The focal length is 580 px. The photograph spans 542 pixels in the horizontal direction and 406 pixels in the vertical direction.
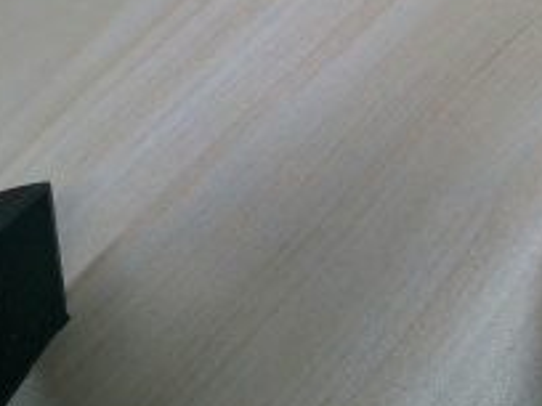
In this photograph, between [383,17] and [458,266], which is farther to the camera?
[383,17]

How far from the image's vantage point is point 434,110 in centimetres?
11.2

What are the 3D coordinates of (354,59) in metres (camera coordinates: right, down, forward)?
(0.017, -0.030, 0.117)

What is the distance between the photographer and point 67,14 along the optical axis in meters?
0.124

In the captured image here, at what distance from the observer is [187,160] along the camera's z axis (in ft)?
0.357

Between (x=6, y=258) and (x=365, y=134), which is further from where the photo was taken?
(x=365, y=134)

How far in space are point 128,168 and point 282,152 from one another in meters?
0.029

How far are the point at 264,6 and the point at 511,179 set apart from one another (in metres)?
0.063

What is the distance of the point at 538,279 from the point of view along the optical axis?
9.8cm

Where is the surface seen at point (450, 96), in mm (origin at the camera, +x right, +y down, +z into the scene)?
(36, -21, 113)

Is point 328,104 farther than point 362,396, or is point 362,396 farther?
point 328,104

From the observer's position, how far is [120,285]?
100 millimetres

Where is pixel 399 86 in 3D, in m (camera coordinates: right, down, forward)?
(0.026, -0.024, 0.114)

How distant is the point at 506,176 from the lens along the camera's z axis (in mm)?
105

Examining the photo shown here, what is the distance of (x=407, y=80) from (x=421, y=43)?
1.0 centimetres

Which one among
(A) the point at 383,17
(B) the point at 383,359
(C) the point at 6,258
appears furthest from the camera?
(A) the point at 383,17

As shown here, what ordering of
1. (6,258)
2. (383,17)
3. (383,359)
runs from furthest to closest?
(383,17) → (383,359) → (6,258)

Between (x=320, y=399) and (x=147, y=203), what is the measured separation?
4.5cm

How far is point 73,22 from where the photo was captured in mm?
123

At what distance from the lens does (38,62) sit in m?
0.119

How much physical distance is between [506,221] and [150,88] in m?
0.073

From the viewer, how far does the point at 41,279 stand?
8.0cm

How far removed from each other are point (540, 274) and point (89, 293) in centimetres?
7.7
